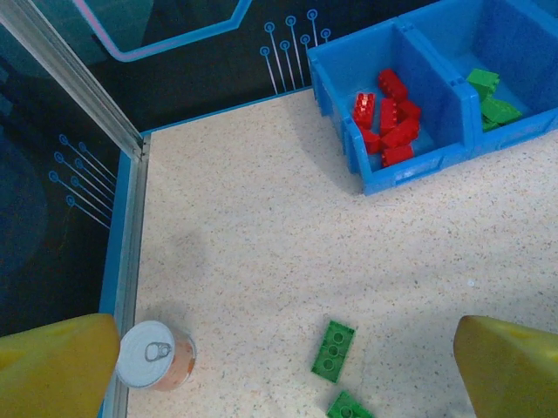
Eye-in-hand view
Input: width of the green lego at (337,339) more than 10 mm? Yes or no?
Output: Yes
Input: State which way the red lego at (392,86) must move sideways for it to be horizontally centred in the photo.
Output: left
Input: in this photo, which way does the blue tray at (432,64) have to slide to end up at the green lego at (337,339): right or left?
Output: left
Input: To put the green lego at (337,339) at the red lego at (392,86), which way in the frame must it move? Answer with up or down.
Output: up
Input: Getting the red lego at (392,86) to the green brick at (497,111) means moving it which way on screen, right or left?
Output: right
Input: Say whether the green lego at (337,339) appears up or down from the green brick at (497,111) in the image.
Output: down
